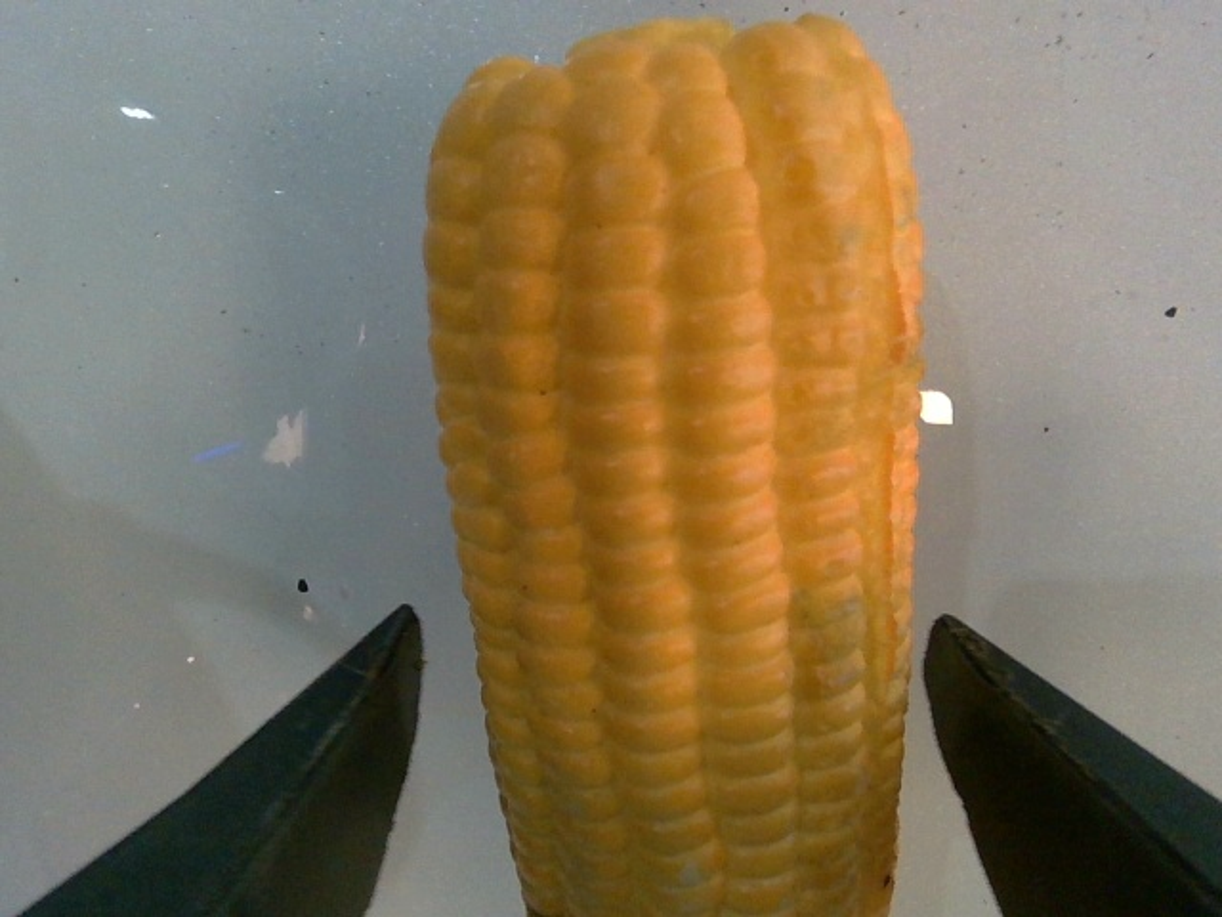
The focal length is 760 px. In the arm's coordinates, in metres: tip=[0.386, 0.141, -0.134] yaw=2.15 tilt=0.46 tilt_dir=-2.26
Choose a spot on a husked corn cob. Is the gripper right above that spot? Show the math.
Husked corn cob: pixel (678, 478)
Spot straight below the gripper: (670, 638)
Gap right in the image: about 0.003 m
Gap up in the image: about 0.024 m
Image right, in the arm's axes = (cos(yaw), sin(yaw)) = (cos(2.15), sin(2.15)) = (-0.547, 0.837)
Image up, in the arm's axes = (-sin(yaw), cos(yaw)) = (-0.837, -0.547)
Move = gap right * image right + gap up * image up = 0.003 * (-0.547, 0.837) + 0.024 * (-0.837, -0.547) = (-0.022, -0.011) m
New position = tip + move = (0.386, 0.141) + (-0.022, -0.011) = (0.364, 0.130) m
Length of the move = sqrt((-0.022)^2 + (-0.011)^2) = 0.025 m
Lined up (within 0.02 m)? 0.025 >= 0.02, so no
